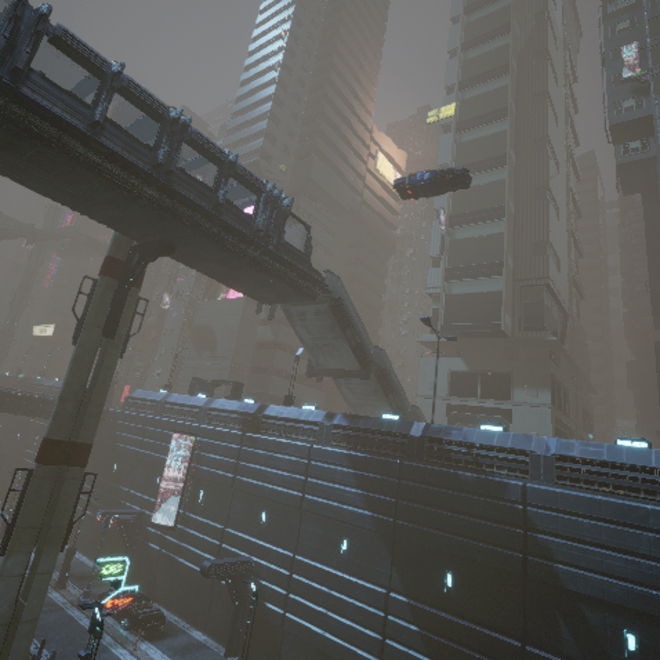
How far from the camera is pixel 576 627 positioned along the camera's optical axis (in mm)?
18427

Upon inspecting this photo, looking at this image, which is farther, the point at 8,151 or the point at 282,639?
the point at 282,639

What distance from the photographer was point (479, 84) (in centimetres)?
4922

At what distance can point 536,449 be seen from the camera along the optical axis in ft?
69.8

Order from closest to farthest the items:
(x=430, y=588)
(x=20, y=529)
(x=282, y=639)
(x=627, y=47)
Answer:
(x=20, y=529) → (x=430, y=588) → (x=282, y=639) → (x=627, y=47)

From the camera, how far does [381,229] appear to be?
7316 centimetres

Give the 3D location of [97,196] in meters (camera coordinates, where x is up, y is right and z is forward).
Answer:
(5.65, -9.84, 17.68)

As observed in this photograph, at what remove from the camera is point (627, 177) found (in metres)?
44.7

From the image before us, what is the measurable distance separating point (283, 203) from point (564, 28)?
60.6 metres

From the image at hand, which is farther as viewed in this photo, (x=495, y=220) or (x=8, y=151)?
(x=495, y=220)

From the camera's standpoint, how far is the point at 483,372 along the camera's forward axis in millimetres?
42657

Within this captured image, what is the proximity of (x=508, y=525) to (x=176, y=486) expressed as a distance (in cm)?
2370

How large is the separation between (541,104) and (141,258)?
46.0 meters

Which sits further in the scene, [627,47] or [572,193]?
[572,193]

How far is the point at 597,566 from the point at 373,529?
9757 mm

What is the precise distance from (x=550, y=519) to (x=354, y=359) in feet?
48.0

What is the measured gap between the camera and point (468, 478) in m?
21.9

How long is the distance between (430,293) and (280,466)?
2749 centimetres

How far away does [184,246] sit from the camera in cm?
2156

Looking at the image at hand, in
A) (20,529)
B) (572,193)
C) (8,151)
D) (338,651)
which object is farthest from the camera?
(572,193)

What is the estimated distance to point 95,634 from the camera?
1536 centimetres

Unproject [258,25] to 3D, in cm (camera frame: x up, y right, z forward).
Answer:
(4915, -1152, 6689)

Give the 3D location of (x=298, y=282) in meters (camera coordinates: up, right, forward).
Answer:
(2.82, -1.85, 25.21)
